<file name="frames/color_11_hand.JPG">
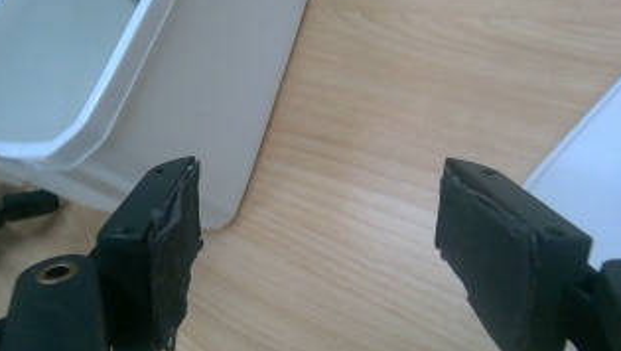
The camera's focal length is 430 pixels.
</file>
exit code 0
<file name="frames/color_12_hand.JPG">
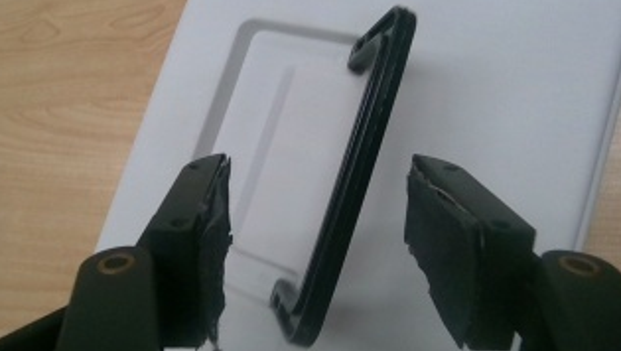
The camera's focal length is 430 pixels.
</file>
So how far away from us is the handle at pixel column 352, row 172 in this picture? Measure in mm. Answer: Roughly 121 mm
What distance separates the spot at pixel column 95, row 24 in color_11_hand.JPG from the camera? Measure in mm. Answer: Roughly 332 mm
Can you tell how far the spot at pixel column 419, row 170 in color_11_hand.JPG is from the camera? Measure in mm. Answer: Roughly 236 mm
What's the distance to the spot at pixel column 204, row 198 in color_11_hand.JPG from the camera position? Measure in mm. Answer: Roughly 235 mm
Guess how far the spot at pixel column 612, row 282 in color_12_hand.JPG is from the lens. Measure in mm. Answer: Roughly 65 mm
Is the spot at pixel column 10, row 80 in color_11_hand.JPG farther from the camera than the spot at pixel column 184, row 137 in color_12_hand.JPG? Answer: Yes
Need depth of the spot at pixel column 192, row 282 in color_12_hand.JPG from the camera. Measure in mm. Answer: Roughly 73 mm
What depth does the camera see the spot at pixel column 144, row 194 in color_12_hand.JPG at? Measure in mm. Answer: Roughly 183 mm
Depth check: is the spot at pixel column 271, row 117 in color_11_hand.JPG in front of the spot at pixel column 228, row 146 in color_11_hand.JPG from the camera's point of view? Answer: No
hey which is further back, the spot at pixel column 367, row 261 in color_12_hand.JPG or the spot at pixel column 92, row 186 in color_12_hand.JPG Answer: The spot at pixel column 92, row 186 in color_12_hand.JPG
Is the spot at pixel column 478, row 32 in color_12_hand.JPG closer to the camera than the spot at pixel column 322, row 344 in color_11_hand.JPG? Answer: Yes
